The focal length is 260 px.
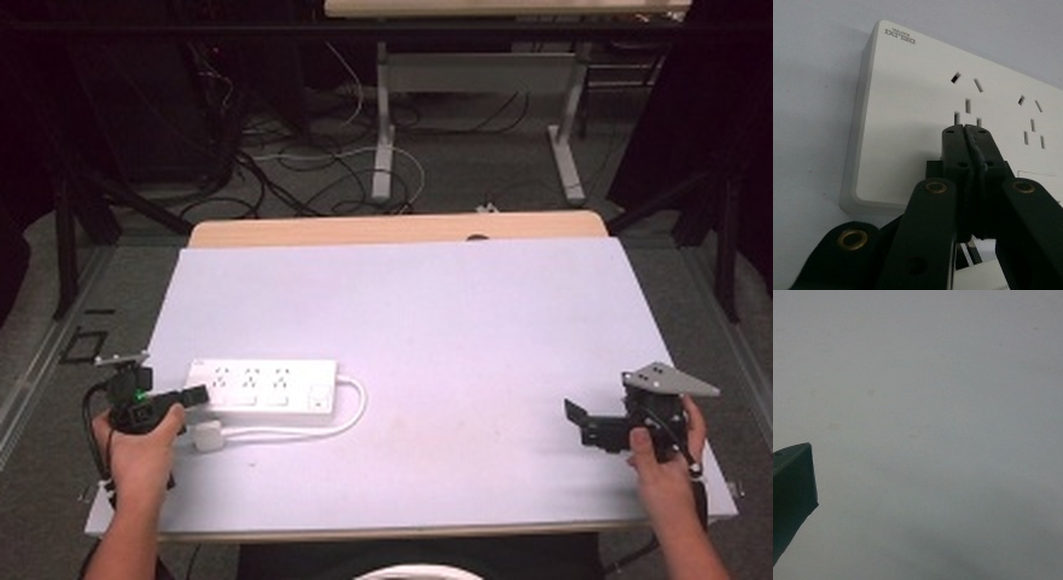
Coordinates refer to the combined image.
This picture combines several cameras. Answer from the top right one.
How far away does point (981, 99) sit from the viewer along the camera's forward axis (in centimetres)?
13.6

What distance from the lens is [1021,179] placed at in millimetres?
75

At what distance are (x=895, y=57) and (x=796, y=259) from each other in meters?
0.095

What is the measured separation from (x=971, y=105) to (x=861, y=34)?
2.95 inches

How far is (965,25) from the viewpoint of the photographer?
18.8 centimetres

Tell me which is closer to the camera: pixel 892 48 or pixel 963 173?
pixel 963 173

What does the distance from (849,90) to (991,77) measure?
0.252 ft

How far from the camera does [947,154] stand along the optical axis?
0.282ft

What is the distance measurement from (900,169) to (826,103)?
0.174ft

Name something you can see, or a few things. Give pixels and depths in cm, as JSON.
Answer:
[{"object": "white power strip", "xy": [1003, 138], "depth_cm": 13.4}]

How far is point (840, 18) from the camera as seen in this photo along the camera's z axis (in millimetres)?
149

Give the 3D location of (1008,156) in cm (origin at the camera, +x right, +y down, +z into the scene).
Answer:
(4.6, 0.6, 13.1)

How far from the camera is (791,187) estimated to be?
0.115 m

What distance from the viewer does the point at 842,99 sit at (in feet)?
0.444

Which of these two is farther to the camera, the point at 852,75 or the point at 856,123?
the point at 852,75

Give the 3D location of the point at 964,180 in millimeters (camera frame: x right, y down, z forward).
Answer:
(14, 11, 80)

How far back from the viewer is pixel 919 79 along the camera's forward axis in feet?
0.410

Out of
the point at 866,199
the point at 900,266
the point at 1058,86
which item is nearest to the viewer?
the point at 900,266
